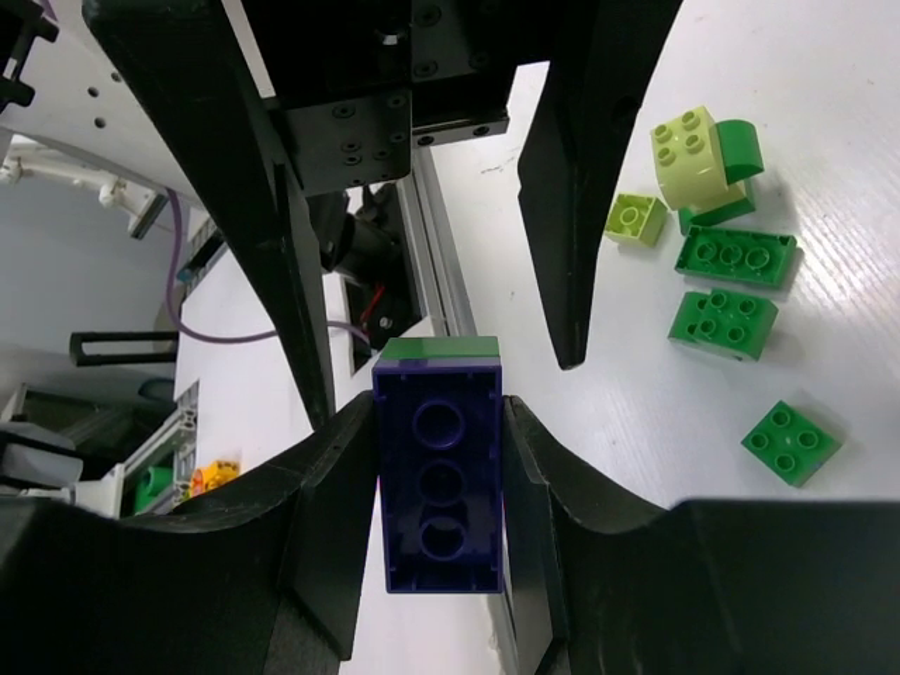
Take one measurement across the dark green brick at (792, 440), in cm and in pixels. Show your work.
Real size: about 3.0 cm
Opposite edges: (770, 467), (809, 422)
Size in the image = sqrt((809 - 770)^2 + (467 - 422)^2) = 60 px
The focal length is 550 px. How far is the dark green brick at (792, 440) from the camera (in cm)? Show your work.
Distance from the camera = focal length * real size / size in the image = 550 * 3.0 / 60 = 27.5 cm
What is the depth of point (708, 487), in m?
0.319
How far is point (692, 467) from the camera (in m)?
0.328
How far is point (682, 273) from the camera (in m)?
0.360
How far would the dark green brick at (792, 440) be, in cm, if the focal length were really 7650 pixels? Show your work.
Distance from the camera = focal length * real size / size in the image = 7650 * 3.0 / 60 = 382.5 cm
